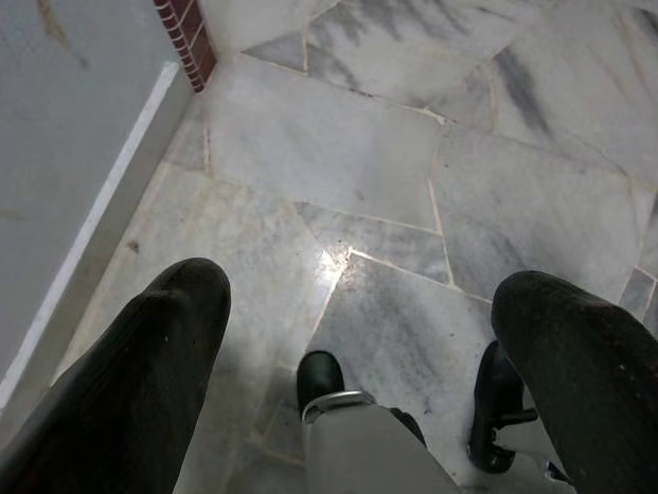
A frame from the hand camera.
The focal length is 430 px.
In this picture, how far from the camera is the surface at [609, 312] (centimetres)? Depth: 7.3 cm.
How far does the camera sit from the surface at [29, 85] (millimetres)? Its depth is about 389 mm.
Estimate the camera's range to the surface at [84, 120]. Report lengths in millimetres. About 477 mm.
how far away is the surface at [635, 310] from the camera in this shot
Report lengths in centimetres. It's roughly 69.3 cm from the lens.
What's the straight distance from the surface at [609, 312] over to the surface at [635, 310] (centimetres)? I'd say 77.5 cm.
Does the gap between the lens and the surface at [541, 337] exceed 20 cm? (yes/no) no
